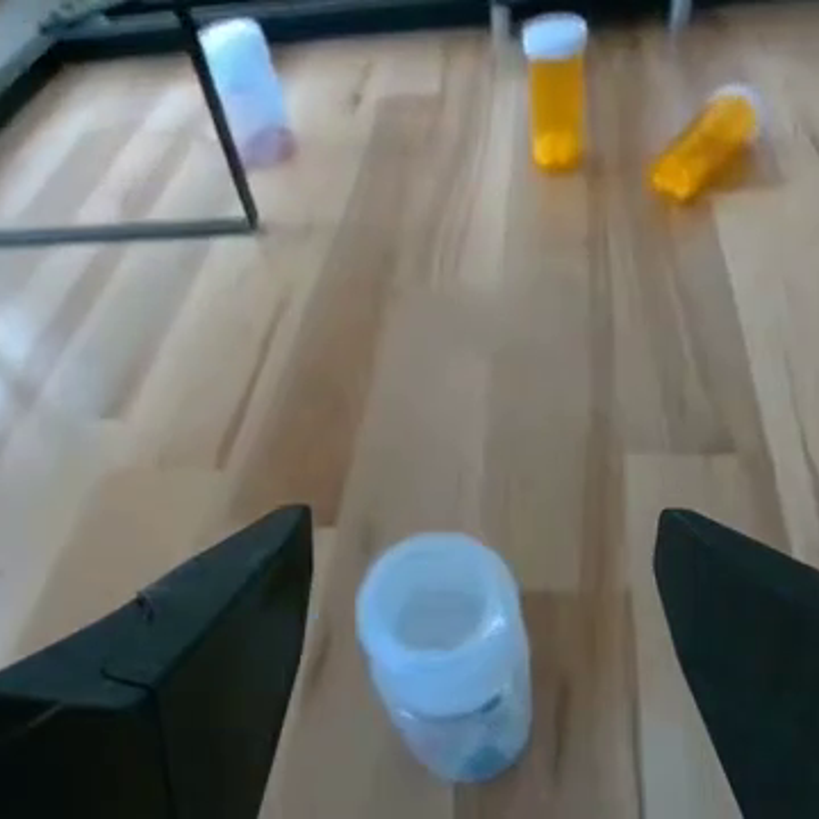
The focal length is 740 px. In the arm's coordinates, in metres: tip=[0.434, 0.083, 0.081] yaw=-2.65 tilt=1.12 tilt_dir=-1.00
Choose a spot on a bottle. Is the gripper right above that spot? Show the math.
Bottle: pixel (440, 649)
Spot straight below the gripper: (535, 770)
Gap right in the picture ≈ -0.016 m
Gap up in the picture ≈ 0.006 m
Picture right, in the arm's axes = (cos(yaw), sin(yaw)) = (cos(-2.65), sin(-2.65)) = (-0.882, -0.472)
Picture up, in the arm's axes = (-sin(yaw), cos(yaw)) = (0.472, -0.882)
Move = gap right × picture right + gap up × picture up = -0.016 × (-0.882, -0.472) + 0.006 × (0.472, -0.882) = (0.017, 0.002) m
New position = tip + move = (0.434, 0.083) + (0.017, 0.002) = (0.451, 0.085) m
Length of the move = √(0.017² + 0.002²) = 0.017 m
Lined up (within 0.02 m)? 0.017 < 0.02, so yes
